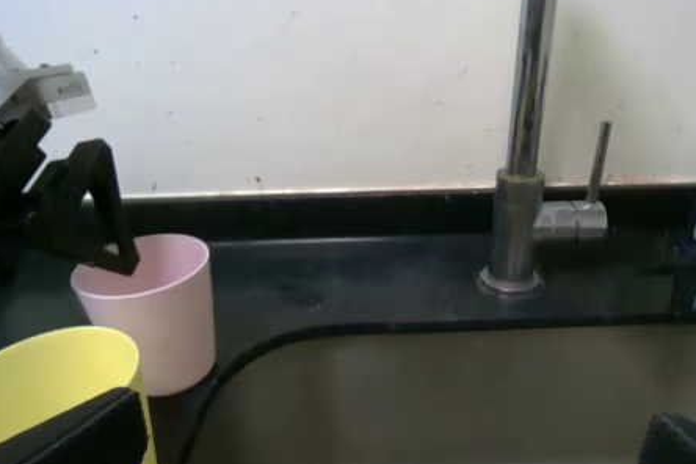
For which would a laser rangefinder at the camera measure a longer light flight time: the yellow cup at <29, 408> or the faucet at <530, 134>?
The faucet.
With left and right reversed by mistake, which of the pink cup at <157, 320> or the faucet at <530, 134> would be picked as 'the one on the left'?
The faucet.
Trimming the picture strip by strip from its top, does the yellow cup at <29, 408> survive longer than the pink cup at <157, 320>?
Yes.
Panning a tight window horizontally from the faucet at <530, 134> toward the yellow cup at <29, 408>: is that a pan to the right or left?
Left.
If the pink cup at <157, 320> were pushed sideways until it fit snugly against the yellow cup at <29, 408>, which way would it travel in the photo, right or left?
Left.
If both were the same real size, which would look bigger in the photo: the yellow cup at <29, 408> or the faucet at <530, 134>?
The yellow cup.
